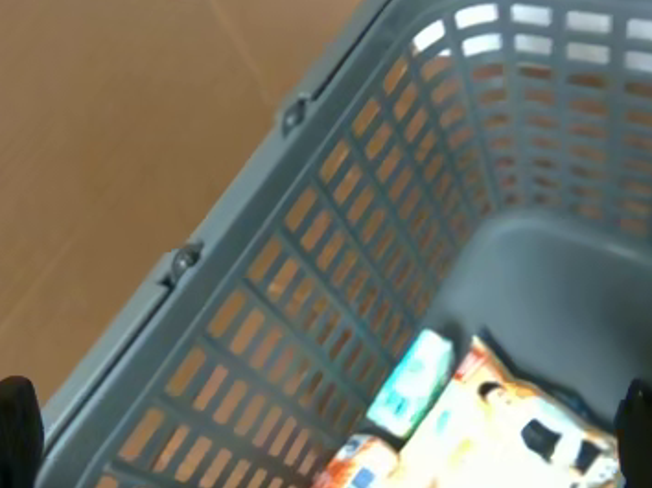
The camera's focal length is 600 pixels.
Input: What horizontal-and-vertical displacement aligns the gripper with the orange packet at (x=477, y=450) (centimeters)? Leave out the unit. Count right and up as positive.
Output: 10.1, -24.4
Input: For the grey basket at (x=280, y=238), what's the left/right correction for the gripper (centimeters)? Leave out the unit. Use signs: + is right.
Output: -2.3
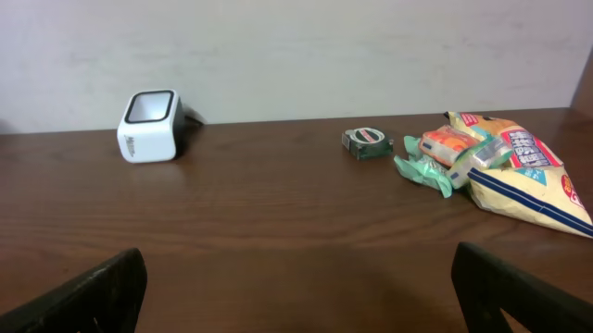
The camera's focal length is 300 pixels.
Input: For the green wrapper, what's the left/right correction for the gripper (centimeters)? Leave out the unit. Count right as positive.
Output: 17.1
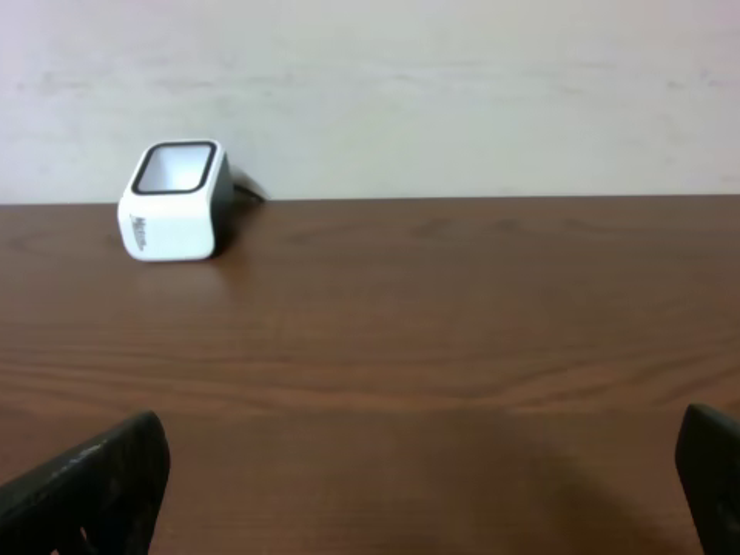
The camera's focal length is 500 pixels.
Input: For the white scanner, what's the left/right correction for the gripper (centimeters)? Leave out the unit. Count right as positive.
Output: -22.5
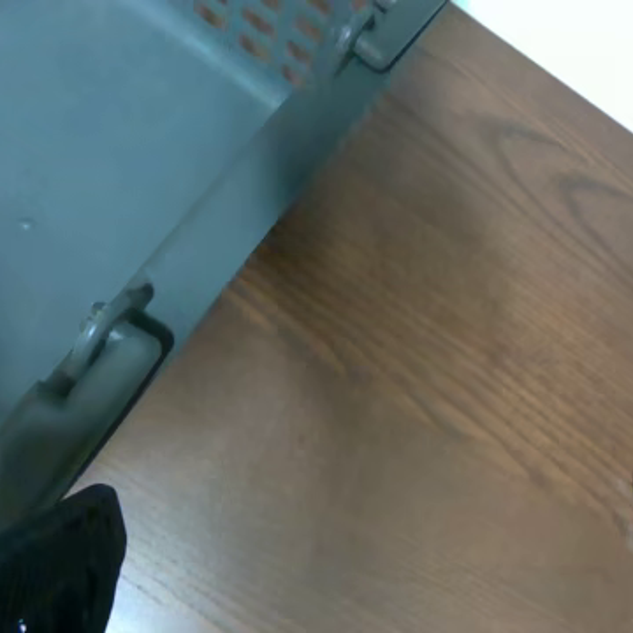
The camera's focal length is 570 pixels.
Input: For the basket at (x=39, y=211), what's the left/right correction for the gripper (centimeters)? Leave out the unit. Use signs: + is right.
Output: -23.2
